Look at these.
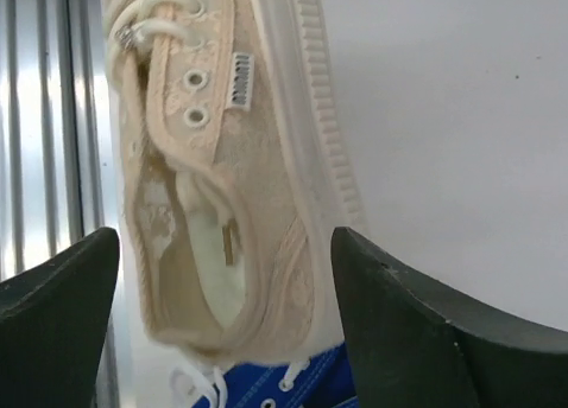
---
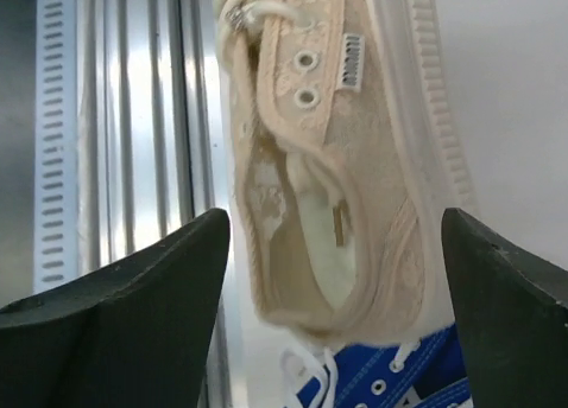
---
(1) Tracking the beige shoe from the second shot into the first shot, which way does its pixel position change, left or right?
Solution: left
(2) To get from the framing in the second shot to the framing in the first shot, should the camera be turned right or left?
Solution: right
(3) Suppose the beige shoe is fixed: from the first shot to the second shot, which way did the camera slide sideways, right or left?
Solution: left
